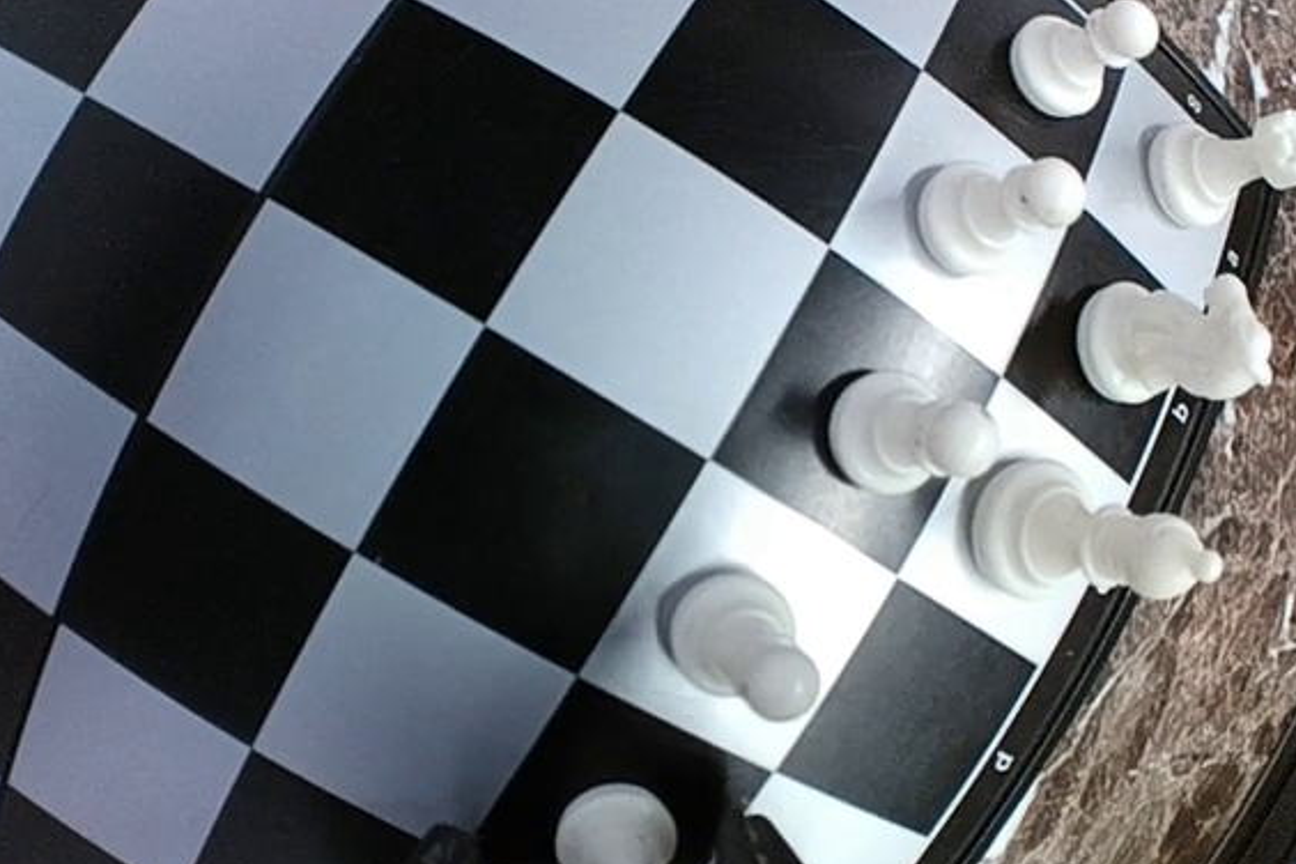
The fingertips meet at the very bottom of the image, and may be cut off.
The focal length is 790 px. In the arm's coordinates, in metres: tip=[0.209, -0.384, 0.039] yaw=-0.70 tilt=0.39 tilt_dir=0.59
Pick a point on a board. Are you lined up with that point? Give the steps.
Board: at (384, 274)
Going straight down, the gripper lands at: (601, 855)
Offset right in the image ~ -0.024 m
Offset up in the image ~ 0.074 m
Image right, in the arm's axes = (cos(yaw), sin(yaw)) = (cos(-0.70), sin(-0.70)) = (0.765, -0.644)
Image up, in the arm's axes = (-sin(yaw), cos(yaw)) = (0.644, 0.765)
Move = offset right * image right + offset up * image up = -0.024 * (0.765, -0.644) + 0.074 * (0.644, 0.765) = (0.029, 0.072) m
New position = tip + move = (0.209, -0.384) + (0.029, 0.072) = (0.238, -0.312) m
Distance to move = sqrt(0.029**2 + 0.072**2) = 0.078 m
Lined up (within 0.02 m)? 0.078 >= 0.02, so no
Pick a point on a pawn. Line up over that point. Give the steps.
Pawn: at (1058, 60)
Going straight down, the gripper lands at: (601, 855)
Offset right in the image ~ 0.067 m
Offset up in the image ~ 0.106 m
Image right, in the arm's axes = (cos(yaw), sin(yaw)) = (cos(-0.70), sin(-0.70)) = (0.765, -0.644)
Image up, in the arm's axes = (-sin(yaw), cos(yaw)) = (0.644, 0.765)
Move = offset right * image right + offset up * image up = 0.067 * (0.765, -0.644) + 0.106 * (0.644, 0.765) = (0.120, 0.038) m
New position = tip + move = (0.209, -0.384) + (0.120, 0.038) = (0.329, -0.346) m
Distance to move = sqrt(0.120**2 + 0.038**2) = 0.126 m
Lined up already (within 0.02 m)? 0.126 >= 0.02, so no
